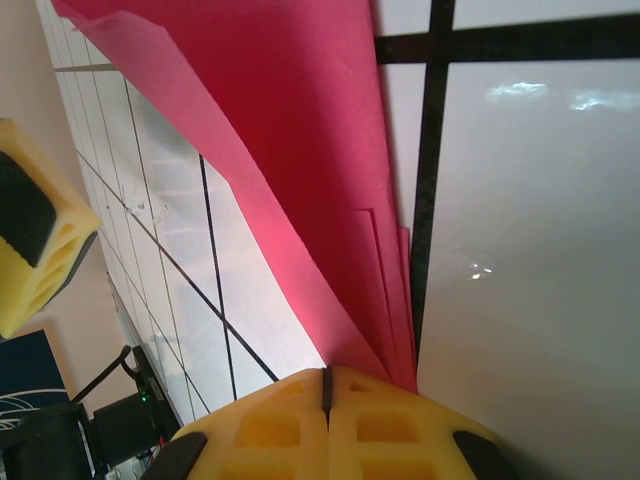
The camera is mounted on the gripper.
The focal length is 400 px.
**Question:** Work out how far pixel (131, 433) is from the camera's viewpoint. Report lengths in cm. Reply in plain English.
**Answer:** Close to 41.2 centimetres.

**Question:** Estimate how far from the lens pixel (237, 346) is. Report lengths in cm. Reply in plain English.
**Answer:** 16.3 centimetres from the camera.

**Question:** Out of pixel (403, 432) and pixel (78, 157), which one is the farther away? Reply in plain English.
**Answer:** It's pixel (78, 157).

